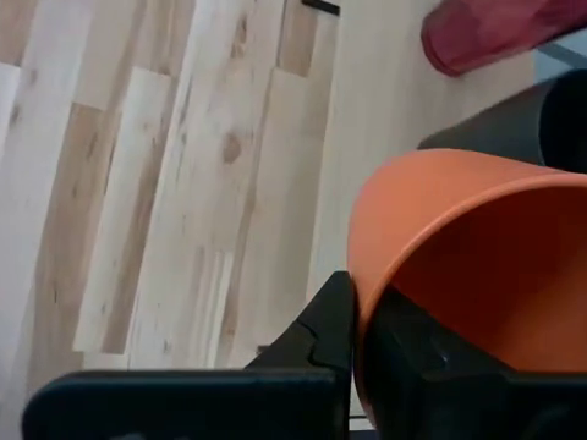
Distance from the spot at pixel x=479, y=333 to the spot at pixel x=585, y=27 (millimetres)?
About 214 mm apart.
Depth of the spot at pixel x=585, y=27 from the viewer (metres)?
Depth: 0.227 m.
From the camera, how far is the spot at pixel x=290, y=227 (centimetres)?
44.8 cm.
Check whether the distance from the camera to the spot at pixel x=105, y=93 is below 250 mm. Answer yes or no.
no
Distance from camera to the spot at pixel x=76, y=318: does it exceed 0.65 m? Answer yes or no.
no
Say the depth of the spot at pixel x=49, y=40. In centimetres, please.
38.6 cm from the camera.
